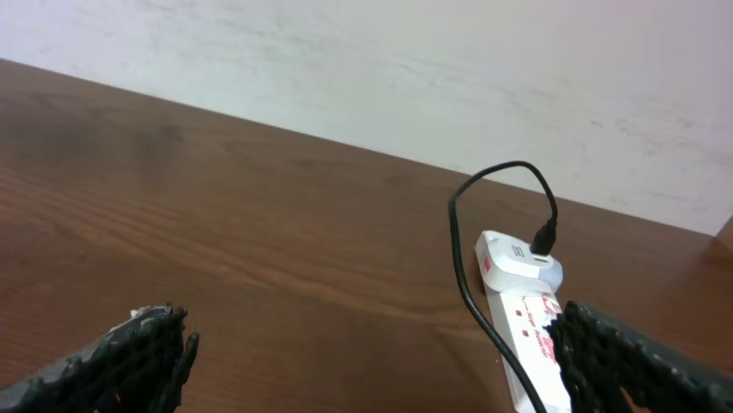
The arm's lateral step to align the jaws with the white adapter seen at (520, 274) is fourteen centimetres to the right.
The lateral correction needed for the black plug is to the right.
From where the picture was taken, the black plug is about thirty-three centimetres away.
Projected onto the approach axis, the distance from the fingertips to the white adapter seen at (520, 274) comes to twenty centimetres.
